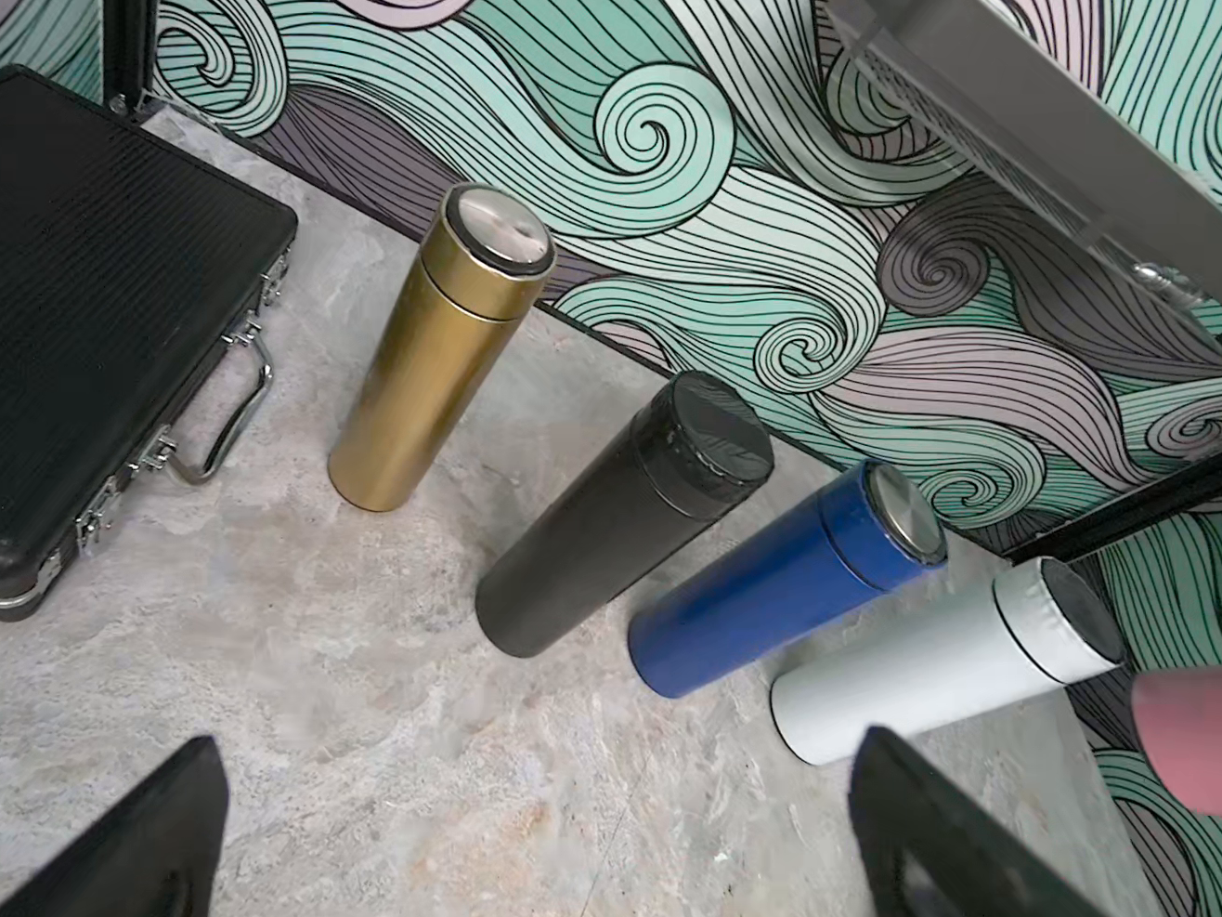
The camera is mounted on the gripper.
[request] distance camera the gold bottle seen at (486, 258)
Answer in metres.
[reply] 0.288 metres
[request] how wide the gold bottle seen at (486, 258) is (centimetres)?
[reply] 5.9 centimetres
